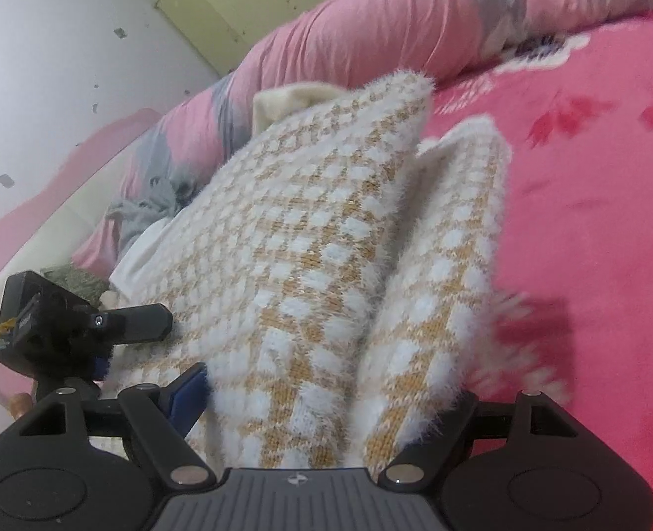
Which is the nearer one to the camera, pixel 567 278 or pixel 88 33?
pixel 567 278

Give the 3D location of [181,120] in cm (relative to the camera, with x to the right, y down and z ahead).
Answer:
(-35.0, -36.1, 81.1)

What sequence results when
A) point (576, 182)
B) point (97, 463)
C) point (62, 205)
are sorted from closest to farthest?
point (97, 463), point (576, 182), point (62, 205)

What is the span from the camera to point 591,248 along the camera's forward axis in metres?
0.247

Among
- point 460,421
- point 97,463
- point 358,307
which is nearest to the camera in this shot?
point 97,463

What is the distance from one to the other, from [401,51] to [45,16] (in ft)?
6.730

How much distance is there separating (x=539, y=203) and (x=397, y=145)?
26.8cm

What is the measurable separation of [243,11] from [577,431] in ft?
7.966

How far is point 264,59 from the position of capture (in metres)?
0.689

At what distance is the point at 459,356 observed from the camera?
0.087 meters

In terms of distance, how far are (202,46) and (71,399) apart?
2.584 m

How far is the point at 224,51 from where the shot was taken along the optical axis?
2.042 m

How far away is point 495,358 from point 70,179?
5.416 ft

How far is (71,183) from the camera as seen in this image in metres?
1.276

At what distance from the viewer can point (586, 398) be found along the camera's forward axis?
175 mm

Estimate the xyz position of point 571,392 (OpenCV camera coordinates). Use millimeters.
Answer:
(155, 77, 185)

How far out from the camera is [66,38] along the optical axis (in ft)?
4.422

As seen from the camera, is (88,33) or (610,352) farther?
(88,33)

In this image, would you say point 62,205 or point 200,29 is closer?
point 62,205

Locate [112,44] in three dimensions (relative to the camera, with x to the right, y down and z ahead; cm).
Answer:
(-120.2, -130.7, 159.2)

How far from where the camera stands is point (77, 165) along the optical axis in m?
1.313

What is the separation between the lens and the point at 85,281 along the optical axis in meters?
1.018

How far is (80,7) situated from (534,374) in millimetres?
2578
